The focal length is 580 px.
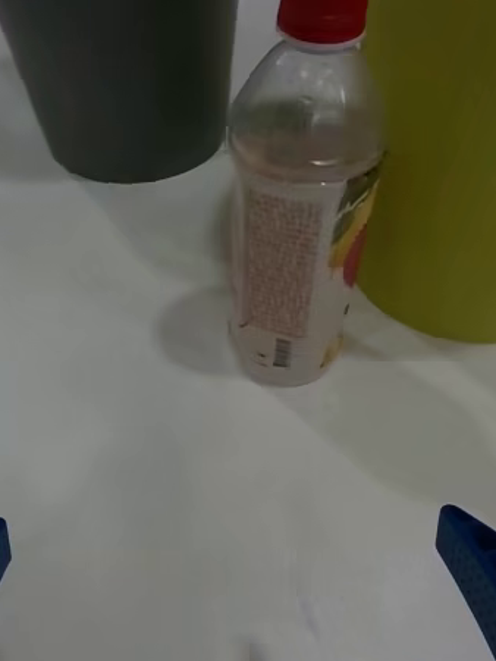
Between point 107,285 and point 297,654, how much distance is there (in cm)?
25.1

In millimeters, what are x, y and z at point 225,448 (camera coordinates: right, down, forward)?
(-12, 64, 308)

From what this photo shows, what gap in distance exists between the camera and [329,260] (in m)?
0.265

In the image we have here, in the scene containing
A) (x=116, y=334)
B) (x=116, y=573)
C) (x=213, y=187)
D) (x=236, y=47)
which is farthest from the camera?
(x=236, y=47)

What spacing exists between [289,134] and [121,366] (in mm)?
179

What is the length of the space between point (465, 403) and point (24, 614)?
256 mm

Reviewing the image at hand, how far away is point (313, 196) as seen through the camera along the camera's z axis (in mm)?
233

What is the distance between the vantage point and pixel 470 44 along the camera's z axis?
0.771ft

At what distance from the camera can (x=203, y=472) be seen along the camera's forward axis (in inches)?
11.74

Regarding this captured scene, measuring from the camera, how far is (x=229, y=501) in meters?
0.287

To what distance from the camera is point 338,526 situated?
0.924 ft

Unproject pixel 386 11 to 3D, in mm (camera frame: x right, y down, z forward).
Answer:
(59, -137, 257)

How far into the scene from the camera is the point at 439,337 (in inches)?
14.35

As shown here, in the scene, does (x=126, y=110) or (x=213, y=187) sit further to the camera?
(x=213, y=187)

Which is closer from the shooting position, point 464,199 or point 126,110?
point 464,199

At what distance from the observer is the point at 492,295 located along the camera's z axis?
32.7cm

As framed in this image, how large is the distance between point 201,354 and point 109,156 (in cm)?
18.7

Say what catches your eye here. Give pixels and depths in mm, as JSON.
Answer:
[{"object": "bottle", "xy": [303, 169], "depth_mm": 226}]
